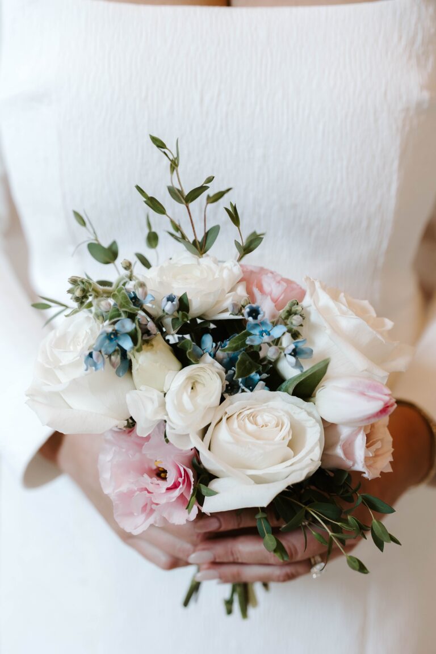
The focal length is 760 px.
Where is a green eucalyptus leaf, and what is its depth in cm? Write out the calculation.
Pixel: (305, 381)
Edge pixels: (284, 392), (329, 361)
Size in the image = √((329 − 284)² + (392 − 361)²) = 55 px
True size ≈ 3.5 cm
Depth = focal length × true size / size in the image = 760 × 3.5 / 55 = 48.4 cm
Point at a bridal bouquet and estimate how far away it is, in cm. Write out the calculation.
Pixel: (223, 388)
Edge pixels: (70, 284), (397, 542)
Size in the image = √((397 − 70)² + (542 − 284)²) = 417 px
True size ≈ 26.4 cm
Depth = focal length × true size / size in the image = 760 × 26.4 / 417 = 48.1 cm
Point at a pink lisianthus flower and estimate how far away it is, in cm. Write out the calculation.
Pixel: (146, 479)
Edge pixels: (116, 431), (175, 524)
Size in the image = √((175 − 116)² + (524 − 431)²) = 110 px
True size ≈ 7.3 cm
Depth = focal length × true size / size in the image = 760 × 7.3 / 110 = 50.4 cm
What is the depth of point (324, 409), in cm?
47.5
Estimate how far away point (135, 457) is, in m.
0.51
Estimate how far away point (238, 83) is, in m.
0.66
